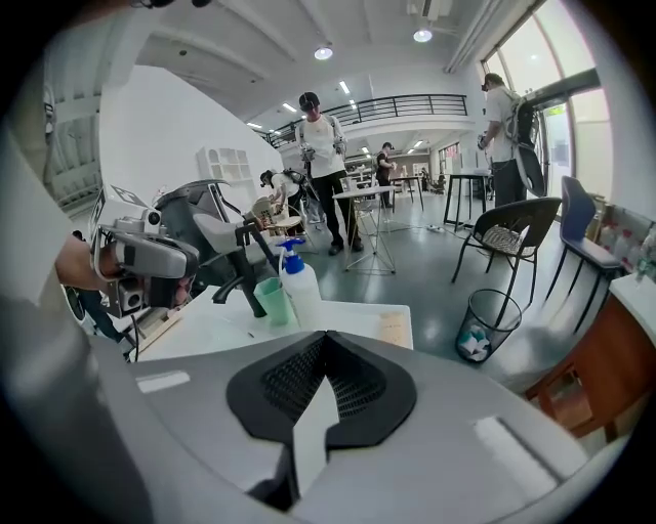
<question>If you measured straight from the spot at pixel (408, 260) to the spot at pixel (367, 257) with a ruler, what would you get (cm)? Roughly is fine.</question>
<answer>The distance is about 40 centimetres.</answer>
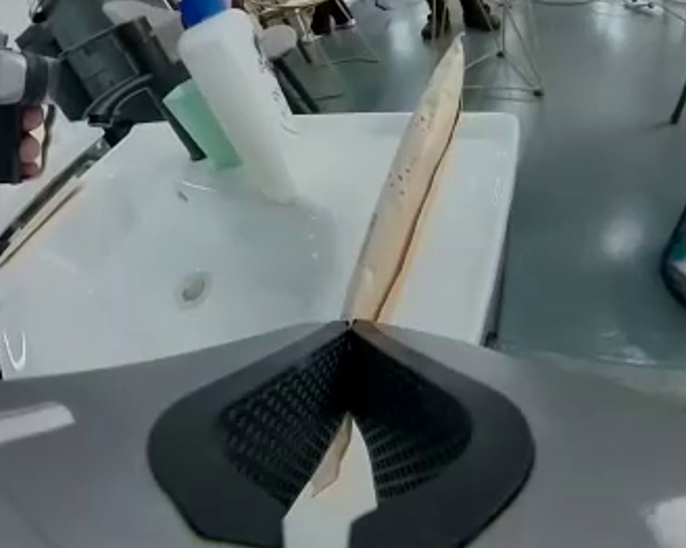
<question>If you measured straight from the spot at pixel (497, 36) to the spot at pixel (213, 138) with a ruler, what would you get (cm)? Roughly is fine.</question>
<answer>The distance is about 160 centimetres.</answer>
